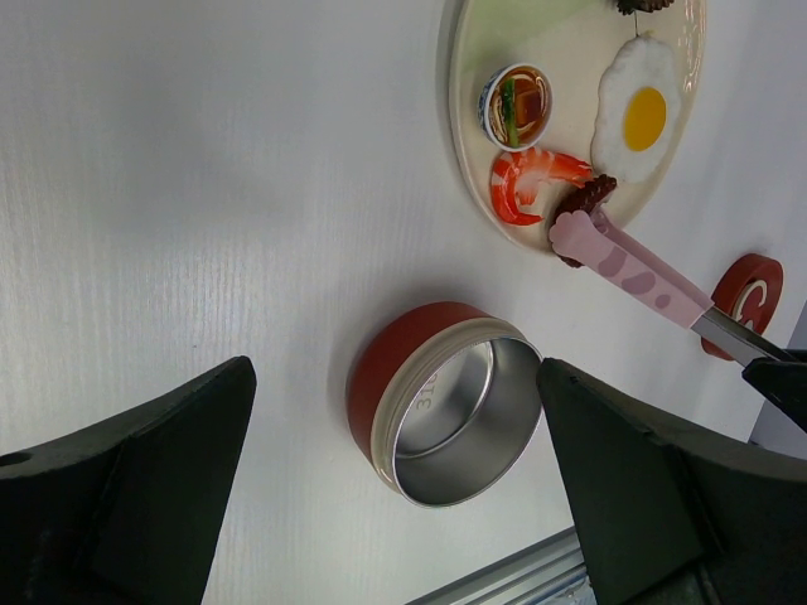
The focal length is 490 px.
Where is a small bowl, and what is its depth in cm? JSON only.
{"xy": [444, 400], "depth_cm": 32.3}
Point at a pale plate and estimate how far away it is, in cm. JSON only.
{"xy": [573, 38], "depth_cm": 27.6}
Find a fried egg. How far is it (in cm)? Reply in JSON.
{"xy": [639, 97], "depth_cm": 31.0}
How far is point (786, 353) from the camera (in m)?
0.27
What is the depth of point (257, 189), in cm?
22.0
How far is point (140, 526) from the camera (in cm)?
8.5
